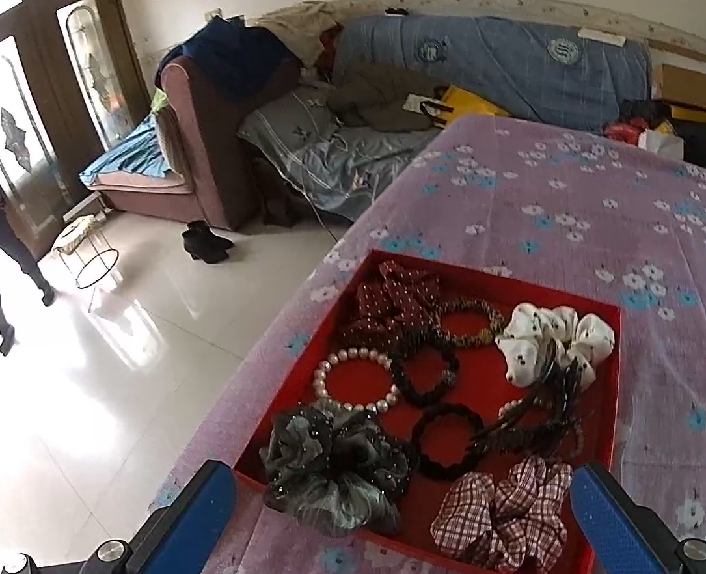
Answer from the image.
1. Give me the range from the camera to the point at (140, 172).
1971 millimetres
2. Quick one: the point at (572, 463) or the point at (502, 541), which is farther out from the camera?
the point at (572, 463)
3. Which is the more faraway one, the point at (108, 437) or the point at (160, 267)?
the point at (160, 267)
4. Need depth of the point at (473, 468) from the camera.
241 millimetres
5. So how far away from us is the point at (487, 316) in this picture?
336 millimetres
6. how far is it the point at (140, 172) to the point at (572, 463)
2344 millimetres
